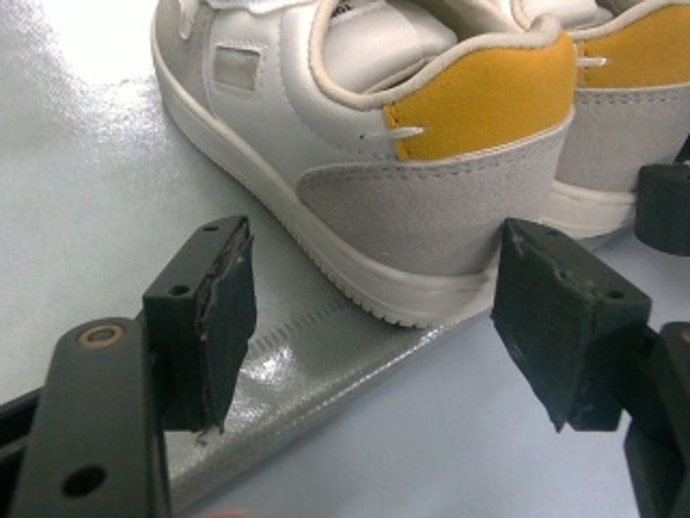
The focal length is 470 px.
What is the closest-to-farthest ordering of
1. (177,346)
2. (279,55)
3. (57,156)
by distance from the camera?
(177,346), (279,55), (57,156)

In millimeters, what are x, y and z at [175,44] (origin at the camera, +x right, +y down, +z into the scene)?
(-52, -67, 144)

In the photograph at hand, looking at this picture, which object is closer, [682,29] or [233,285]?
[233,285]

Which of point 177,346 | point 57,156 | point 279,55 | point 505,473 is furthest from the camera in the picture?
point 57,156

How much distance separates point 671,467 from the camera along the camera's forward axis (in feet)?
0.20

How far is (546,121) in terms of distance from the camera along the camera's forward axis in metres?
0.09

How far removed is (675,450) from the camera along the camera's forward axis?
0.201 ft

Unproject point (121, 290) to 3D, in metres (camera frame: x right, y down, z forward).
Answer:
(-0.064, 0.009, 0.133)

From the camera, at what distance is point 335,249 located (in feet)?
0.36

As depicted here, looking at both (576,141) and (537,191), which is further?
(576,141)

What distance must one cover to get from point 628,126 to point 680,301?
6.8 centimetres

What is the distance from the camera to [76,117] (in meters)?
0.17

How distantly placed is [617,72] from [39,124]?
18.6 cm

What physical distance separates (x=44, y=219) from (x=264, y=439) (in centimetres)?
9.7

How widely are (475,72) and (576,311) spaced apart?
0.142 ft

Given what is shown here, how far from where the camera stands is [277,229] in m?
0.15

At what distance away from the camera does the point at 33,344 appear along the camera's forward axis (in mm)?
122

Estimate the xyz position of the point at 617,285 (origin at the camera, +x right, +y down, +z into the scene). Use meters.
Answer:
(0.043, 0.004, 0.073)

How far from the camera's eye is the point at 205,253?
8.5 cm

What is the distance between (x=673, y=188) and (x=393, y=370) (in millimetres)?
86

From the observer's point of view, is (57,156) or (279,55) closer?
(279,55)

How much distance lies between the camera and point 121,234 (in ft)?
0.47

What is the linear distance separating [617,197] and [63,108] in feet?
0.63
